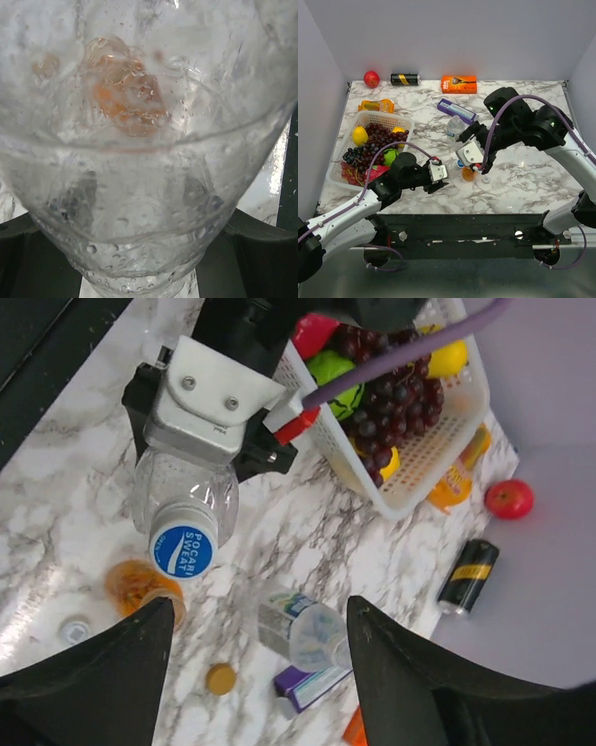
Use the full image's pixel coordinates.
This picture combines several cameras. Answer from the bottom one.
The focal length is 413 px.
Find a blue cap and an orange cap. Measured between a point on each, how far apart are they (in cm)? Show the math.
Blue cap: at (184, 551), depth ≈ 17.8 cm
Orange cap: at (219, 677), depth ≈ 52.8 cm
Offset in the image plane ≈ 16.6 cm
Depth offset = 52.8 - 17.8 = 35.0 cm
Total distance = sqrt(offset in the image plane^2 + depth offset^2) = sqrt(16.6^2 + 35.0^2) = 38.7 cm
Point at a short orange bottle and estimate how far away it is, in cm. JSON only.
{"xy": [142, 590], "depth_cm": 37.8}
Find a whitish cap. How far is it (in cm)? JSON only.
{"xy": [73, 631], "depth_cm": 42.5}
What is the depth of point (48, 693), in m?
0.069
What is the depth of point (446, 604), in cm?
74.6
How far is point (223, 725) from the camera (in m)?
0.556
